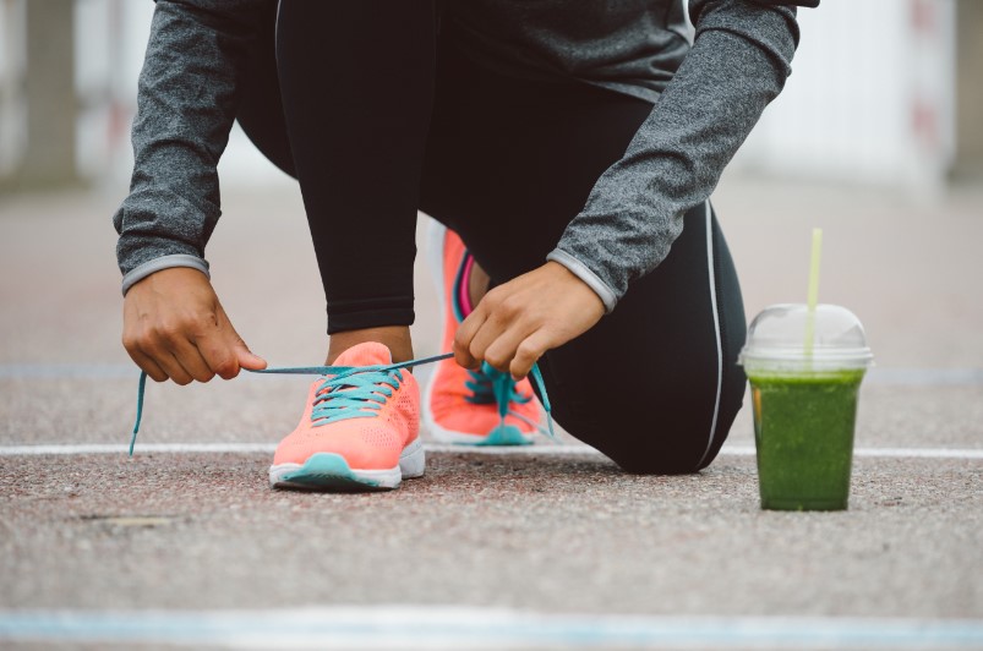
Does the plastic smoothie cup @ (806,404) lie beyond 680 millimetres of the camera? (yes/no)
yes
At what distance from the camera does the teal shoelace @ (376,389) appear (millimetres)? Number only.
1736
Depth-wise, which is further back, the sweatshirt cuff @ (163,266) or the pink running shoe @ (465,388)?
pink running shoe
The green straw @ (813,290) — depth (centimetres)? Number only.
157.0
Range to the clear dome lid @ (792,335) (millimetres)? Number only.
1590
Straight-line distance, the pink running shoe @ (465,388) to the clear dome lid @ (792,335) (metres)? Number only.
0.580
